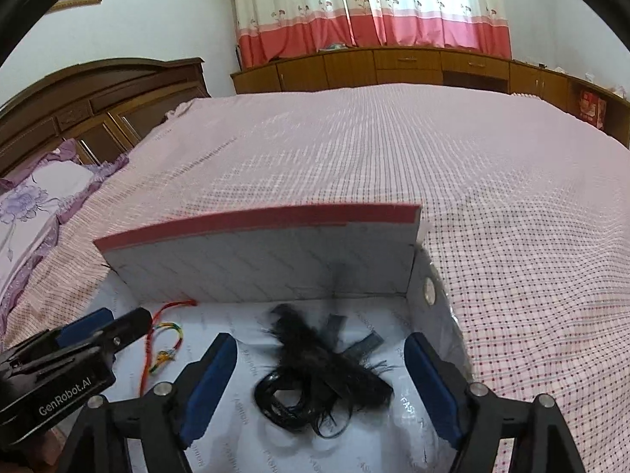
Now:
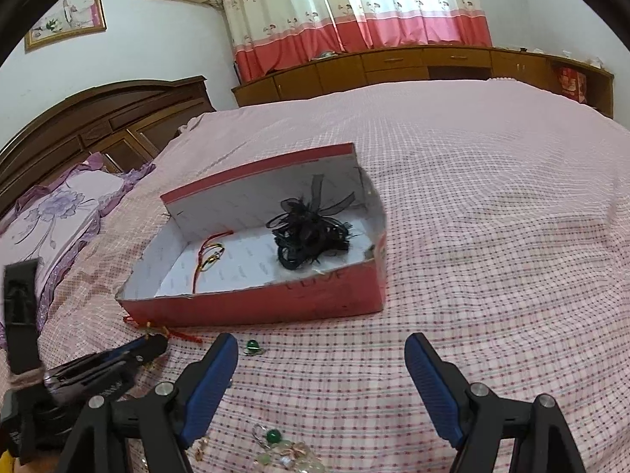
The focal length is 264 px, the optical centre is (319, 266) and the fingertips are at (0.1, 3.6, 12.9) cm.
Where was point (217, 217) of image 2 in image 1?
[175, 279]
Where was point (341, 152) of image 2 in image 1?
[391, 219]
